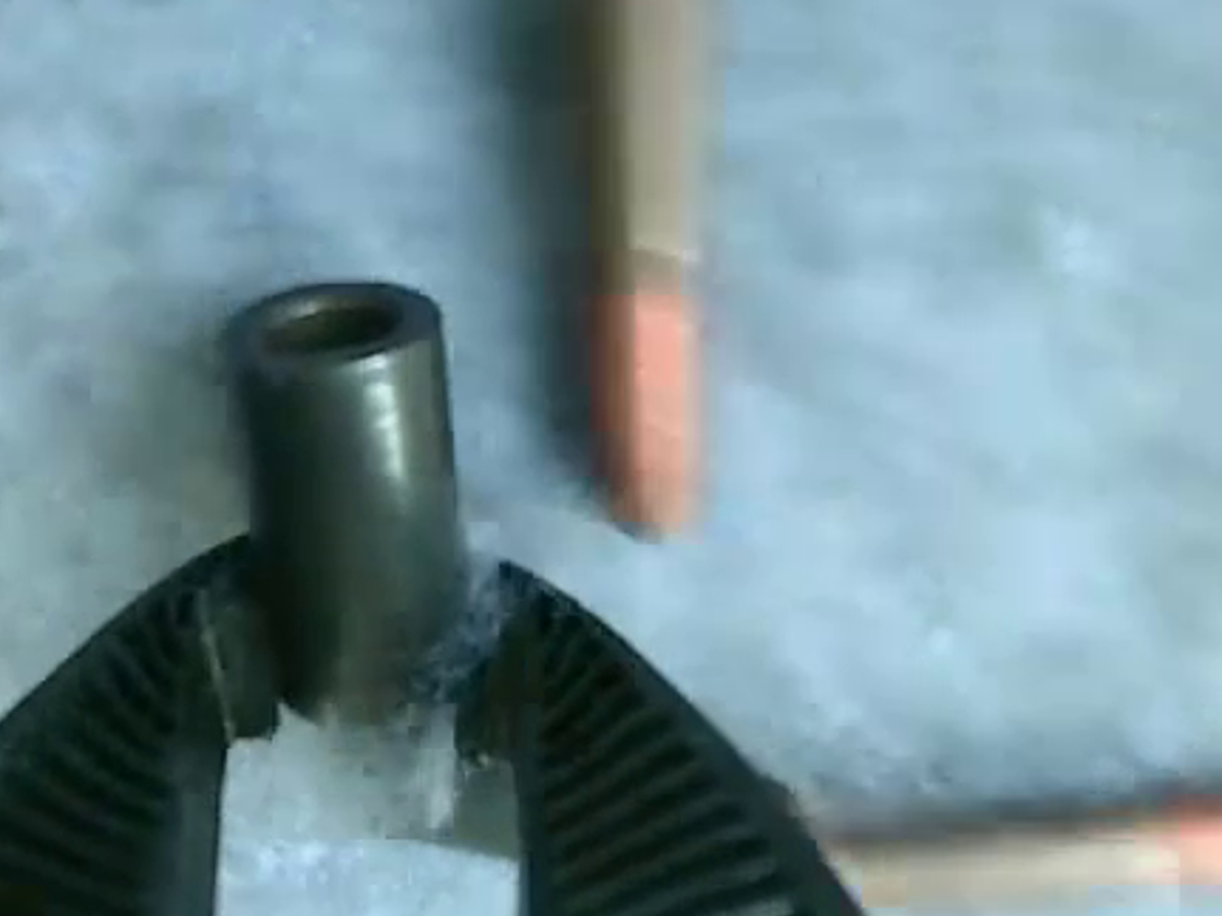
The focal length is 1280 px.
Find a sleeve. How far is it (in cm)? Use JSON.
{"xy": [344, 452], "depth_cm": 9.9}
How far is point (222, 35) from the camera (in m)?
0.101
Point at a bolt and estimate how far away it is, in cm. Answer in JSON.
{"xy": [645, 83], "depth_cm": 9.3}
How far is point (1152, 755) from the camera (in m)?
0.131
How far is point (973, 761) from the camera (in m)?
0.132
